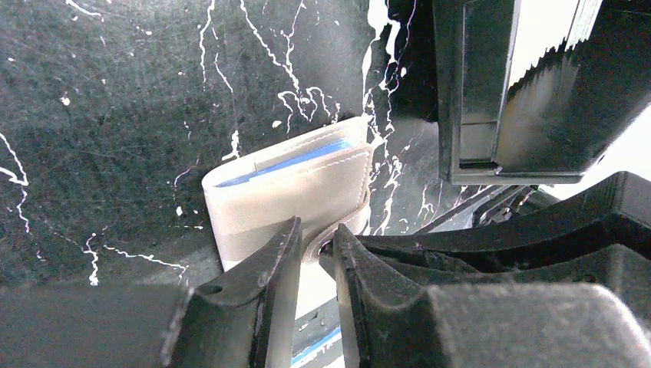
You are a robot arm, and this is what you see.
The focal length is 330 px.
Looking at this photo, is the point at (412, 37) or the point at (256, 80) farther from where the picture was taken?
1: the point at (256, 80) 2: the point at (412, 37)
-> 2
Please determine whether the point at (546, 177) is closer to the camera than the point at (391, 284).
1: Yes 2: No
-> 2
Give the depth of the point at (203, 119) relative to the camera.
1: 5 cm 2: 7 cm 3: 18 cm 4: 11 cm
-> 4
